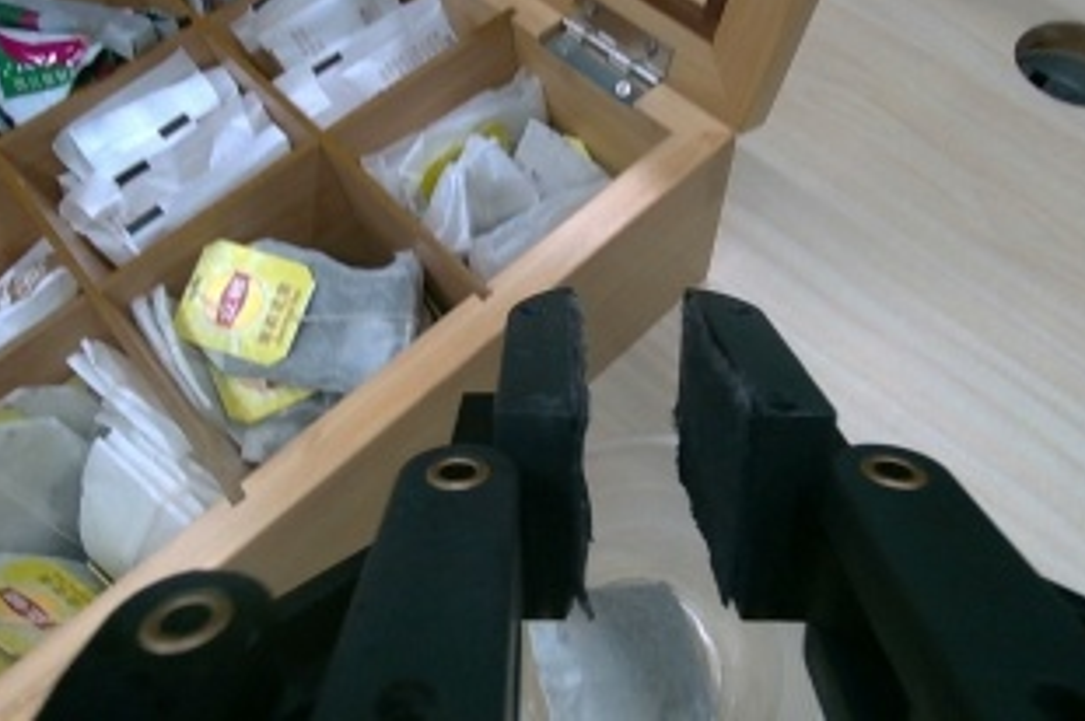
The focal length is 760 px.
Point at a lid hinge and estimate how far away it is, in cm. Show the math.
Location: (610, 50)
Edge pixels: (589, 78), (626, 23)
Size in pixels = sqrt((626 - 589)**2 + (78 - 23)**2) = 66 px
Physical size ~ 1.9 cm
Distance from the camera = focal length * physical size / size in pixels = 760 * 1.9 / 66 = 21.9 cm
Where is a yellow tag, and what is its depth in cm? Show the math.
Location: (246, 295)
Edge pixels: (190, 284), (299, 320)
Size in pixels = sqrt((299 - 190)**2 + (320 - 284)**2) = 115 px
Physical size ~ 3.1 cm
Distance from the camera = focal length * physical size / size in pixels = 760 * 3.1 / 115 = 20.5 cm
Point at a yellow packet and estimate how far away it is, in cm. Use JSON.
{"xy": [19, 596], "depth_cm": 16.9}
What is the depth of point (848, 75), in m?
0.311
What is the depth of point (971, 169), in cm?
28.5
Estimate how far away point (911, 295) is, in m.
0.259
